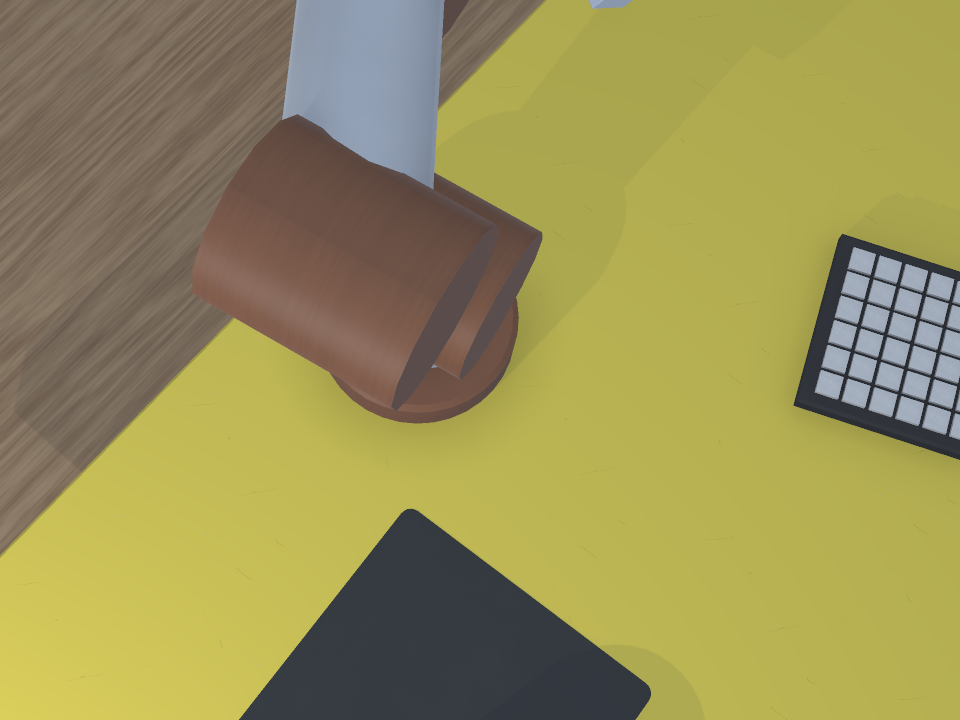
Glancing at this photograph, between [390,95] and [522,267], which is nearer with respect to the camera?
[390,95]

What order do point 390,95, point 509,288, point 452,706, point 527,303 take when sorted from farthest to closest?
point 527,303, point 452,706, point 509,288, point 390,95

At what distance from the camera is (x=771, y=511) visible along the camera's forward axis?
106.7 cm

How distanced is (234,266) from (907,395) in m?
0.54

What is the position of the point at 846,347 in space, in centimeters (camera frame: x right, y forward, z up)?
(25.1, 108.9, 0.9)

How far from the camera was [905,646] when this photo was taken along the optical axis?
3.428 feet

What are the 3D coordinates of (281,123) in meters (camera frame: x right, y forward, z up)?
(-0.093, 0.746, 0.111)

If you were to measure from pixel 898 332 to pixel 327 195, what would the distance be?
51.6 centimetres

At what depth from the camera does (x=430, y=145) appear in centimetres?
79.4

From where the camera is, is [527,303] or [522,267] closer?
[522,267]

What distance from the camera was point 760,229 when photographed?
112.9 cm

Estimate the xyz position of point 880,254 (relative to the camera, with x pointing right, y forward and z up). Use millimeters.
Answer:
(281, 1113, 74)

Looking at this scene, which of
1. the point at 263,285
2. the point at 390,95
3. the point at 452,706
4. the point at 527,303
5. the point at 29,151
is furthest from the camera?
the point at 29,151

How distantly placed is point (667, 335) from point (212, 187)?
983mm

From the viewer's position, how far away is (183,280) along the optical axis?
6.263ft

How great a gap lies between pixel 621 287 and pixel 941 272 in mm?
224

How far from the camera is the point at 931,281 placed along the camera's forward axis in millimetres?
1106

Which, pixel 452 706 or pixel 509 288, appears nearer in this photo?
pixel 509 288

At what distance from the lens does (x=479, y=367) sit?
1.05m

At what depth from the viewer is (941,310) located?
3.609ft

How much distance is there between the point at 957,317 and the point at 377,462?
0.41 metres

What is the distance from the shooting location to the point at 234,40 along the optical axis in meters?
2.01

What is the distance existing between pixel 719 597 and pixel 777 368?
0.545 feet
